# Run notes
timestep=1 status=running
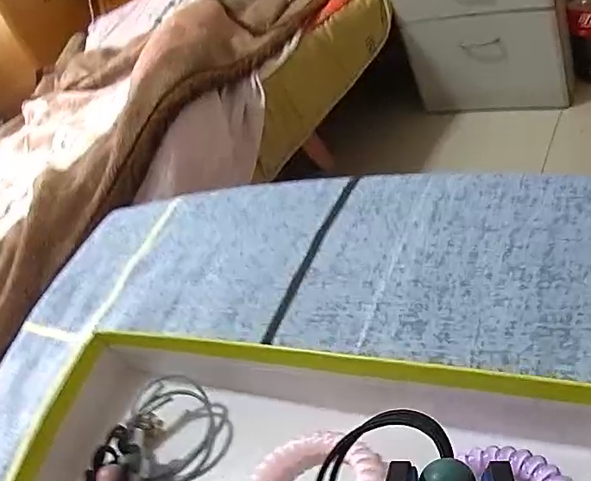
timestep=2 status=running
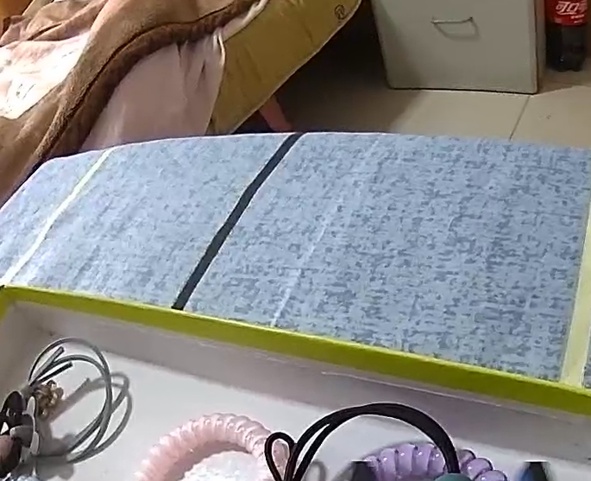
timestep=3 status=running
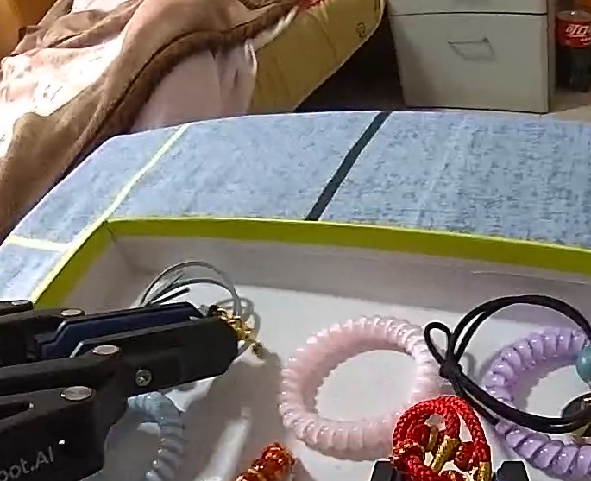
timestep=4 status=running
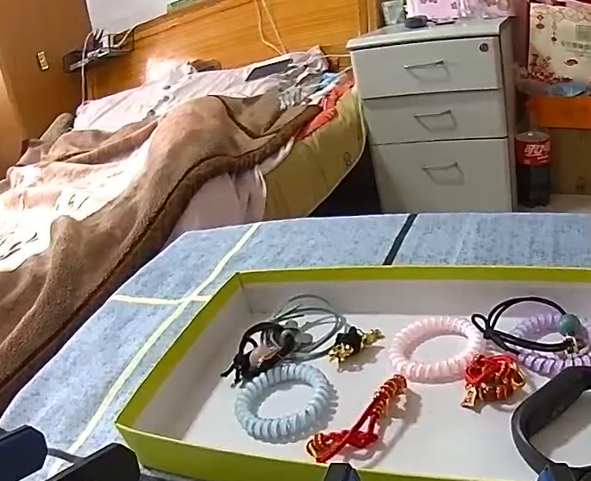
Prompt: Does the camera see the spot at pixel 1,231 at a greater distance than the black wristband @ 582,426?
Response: Yep

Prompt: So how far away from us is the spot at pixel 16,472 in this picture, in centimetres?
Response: 17.7 cm

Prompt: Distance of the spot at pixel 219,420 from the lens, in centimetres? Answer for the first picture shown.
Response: 22.3 cm

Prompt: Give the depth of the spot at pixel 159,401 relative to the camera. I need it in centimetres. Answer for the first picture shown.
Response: 24.8 cm

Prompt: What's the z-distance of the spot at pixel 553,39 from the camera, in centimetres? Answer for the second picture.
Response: 115.0 cm

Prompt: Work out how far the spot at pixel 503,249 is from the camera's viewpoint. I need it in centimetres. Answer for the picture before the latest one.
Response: 15.7 cm

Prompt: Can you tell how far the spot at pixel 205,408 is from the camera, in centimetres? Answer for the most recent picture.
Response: 30.1 cm

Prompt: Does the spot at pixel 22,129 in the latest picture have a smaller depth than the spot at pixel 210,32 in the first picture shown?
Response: Nope

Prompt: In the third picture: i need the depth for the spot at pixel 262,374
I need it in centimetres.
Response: 18.6 cm

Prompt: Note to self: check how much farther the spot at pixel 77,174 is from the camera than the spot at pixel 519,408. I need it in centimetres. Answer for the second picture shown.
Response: 24.5 cm

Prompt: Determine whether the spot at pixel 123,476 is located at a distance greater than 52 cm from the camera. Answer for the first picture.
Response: Nope

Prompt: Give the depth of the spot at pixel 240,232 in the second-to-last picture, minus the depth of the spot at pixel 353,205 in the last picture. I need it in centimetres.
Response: -145.7 cm

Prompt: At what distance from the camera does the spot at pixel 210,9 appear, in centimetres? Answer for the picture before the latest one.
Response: 89.9 cm

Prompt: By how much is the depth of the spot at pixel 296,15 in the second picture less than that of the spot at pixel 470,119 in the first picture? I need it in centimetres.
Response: 24.1 cm

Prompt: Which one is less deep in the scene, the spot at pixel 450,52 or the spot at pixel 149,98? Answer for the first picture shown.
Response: The spot at pixel 149,98

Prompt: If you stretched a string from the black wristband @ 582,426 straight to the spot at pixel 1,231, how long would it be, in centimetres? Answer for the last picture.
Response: 133.6 cm

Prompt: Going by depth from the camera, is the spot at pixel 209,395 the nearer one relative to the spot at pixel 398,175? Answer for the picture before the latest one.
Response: Yep

